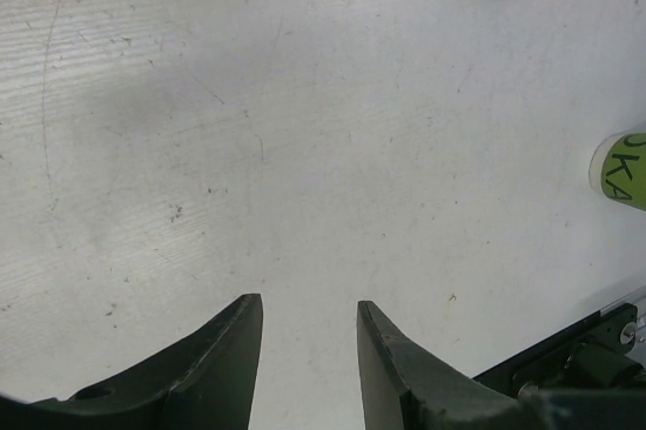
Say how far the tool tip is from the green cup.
403 millimeters
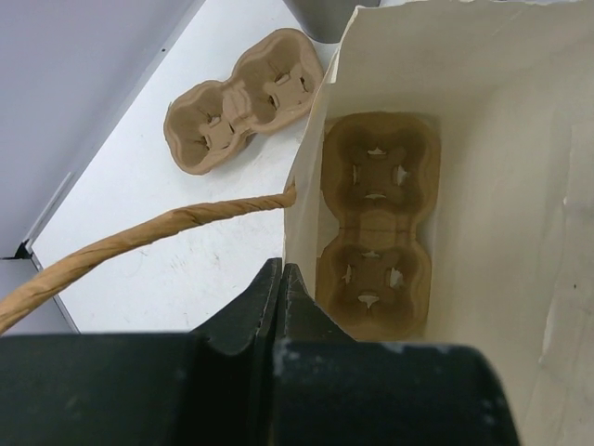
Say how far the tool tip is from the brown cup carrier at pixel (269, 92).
356 millimeters
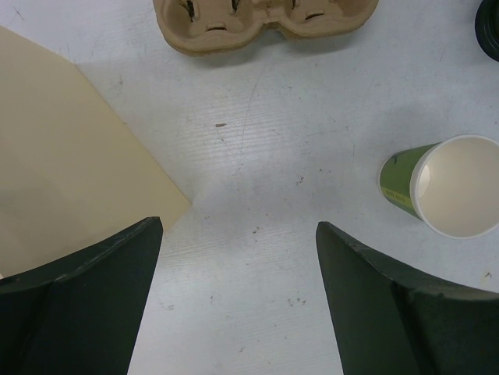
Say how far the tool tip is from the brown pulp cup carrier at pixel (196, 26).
263 millimeters
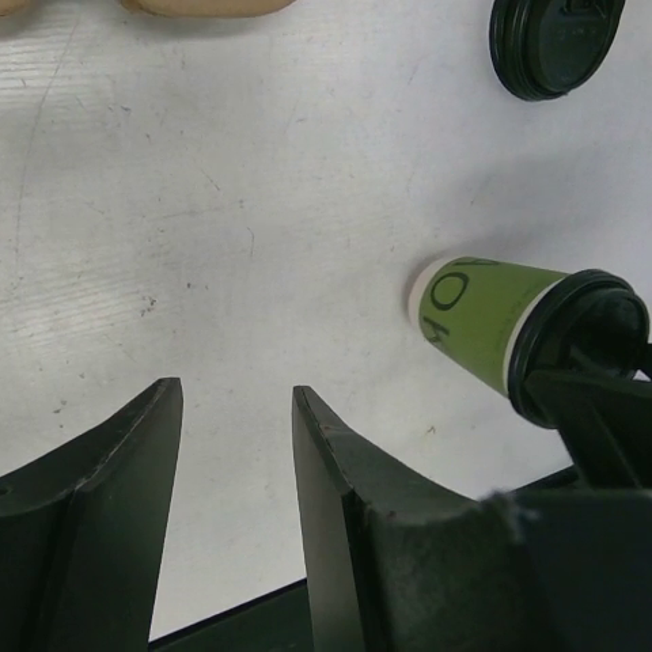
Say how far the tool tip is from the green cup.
190 millimeters
